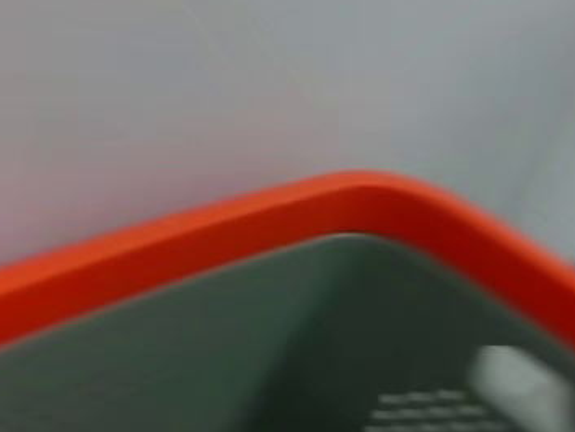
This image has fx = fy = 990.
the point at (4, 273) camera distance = 0.28 meters.
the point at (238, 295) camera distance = 0.35 meters.
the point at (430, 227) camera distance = 0.37 meters.
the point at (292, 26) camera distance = 0.33 meters.
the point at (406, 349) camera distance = 0.40 meters.
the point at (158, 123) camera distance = 0.31 meters.
